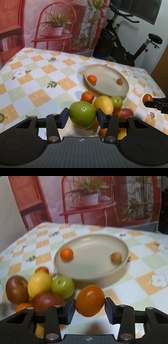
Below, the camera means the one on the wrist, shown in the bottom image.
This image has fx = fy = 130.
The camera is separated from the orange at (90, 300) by 0.13 m.
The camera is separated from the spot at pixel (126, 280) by 0.26 m.
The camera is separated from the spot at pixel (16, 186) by 0.68 m.
